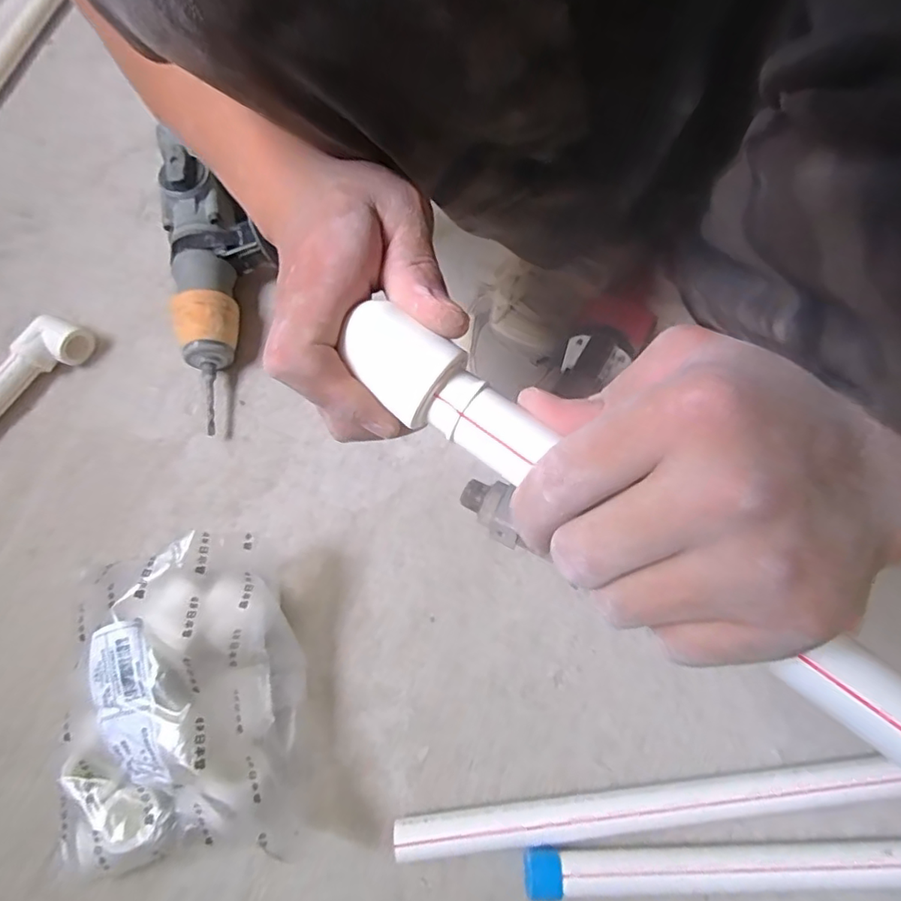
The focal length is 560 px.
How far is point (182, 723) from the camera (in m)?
0.328
